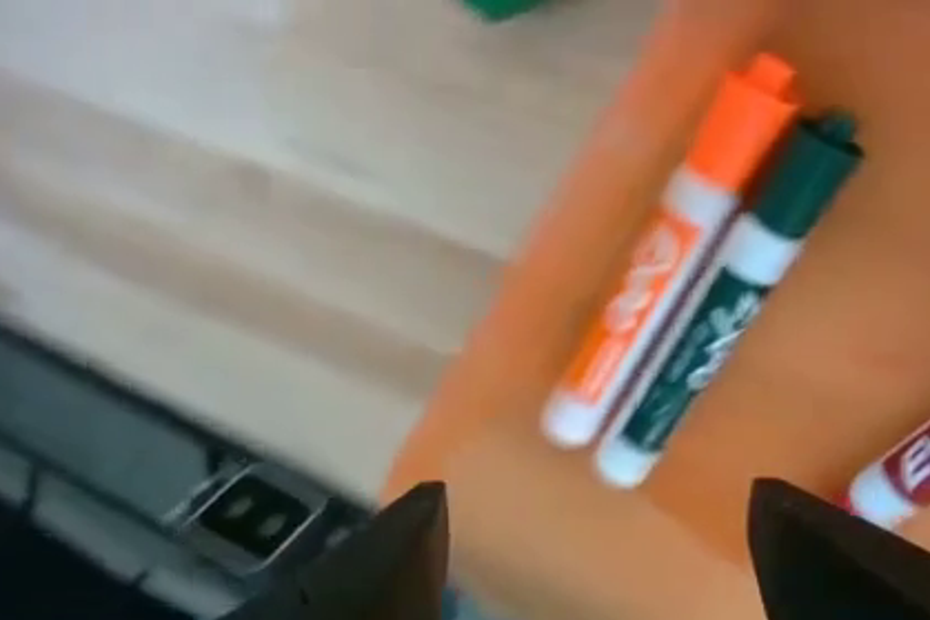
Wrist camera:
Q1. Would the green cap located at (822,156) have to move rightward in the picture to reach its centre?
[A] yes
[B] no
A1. [B]

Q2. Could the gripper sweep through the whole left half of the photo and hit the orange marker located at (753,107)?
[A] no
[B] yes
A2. [A]

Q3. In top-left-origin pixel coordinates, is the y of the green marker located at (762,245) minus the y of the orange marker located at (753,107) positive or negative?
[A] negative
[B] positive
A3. [B]

